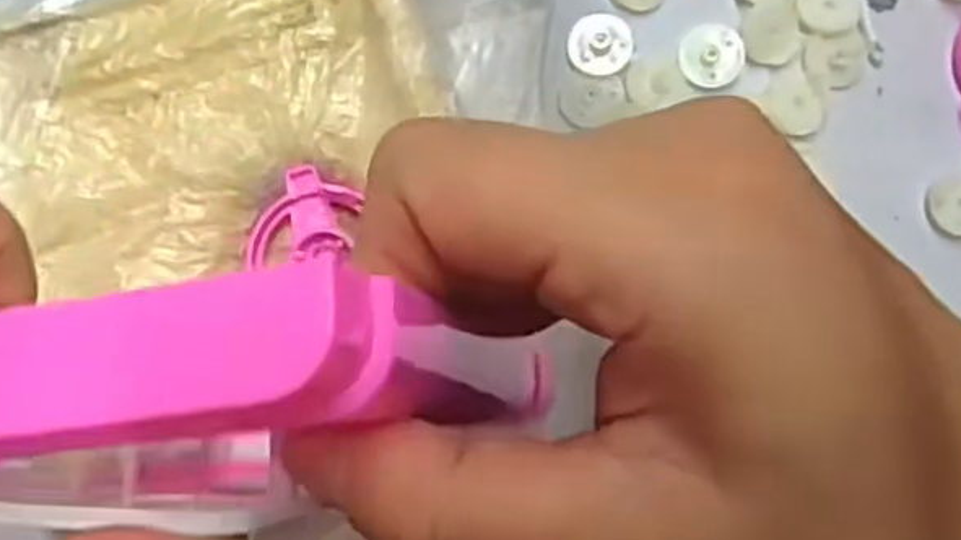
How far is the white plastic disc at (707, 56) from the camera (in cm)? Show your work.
Opposite edges: (677, 56), (745, 56)
Real size: about 2.5 cm
Size in pixels = 745 - 677 = 68 px
Focal length: about 1010 px
Distance from the camera = focal length * real size / size in pixels = 1010 * 2.5 / 68 = 37.1 cm
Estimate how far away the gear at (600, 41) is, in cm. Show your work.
Opposite edges: (566, 45), (634, 45)
Real size: about 2.4 cm
Size in pixels = 634 - 566 = 68 px
Distance from the camera = focal length * real size / size in pixels = 1010 * 2.4 / 68 = 35.6 cm
